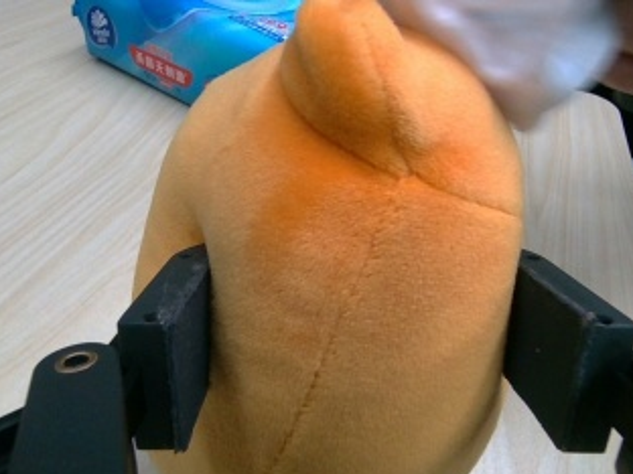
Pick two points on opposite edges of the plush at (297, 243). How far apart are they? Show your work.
Physical span ≈ 8.3 cm
Edges: (143, 243), (520, 243)
Apparent span = 520 − 143 = 377 px
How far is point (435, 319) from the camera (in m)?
0.072
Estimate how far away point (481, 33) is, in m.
0.082
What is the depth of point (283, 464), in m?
0.077
